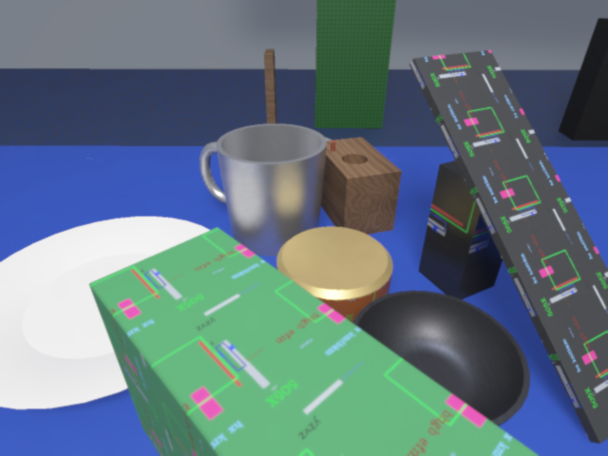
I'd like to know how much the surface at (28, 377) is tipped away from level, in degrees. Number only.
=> 13
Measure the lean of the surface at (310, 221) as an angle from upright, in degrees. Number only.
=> 4
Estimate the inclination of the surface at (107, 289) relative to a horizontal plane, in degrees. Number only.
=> 0
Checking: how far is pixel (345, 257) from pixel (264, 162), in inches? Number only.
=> 3.6
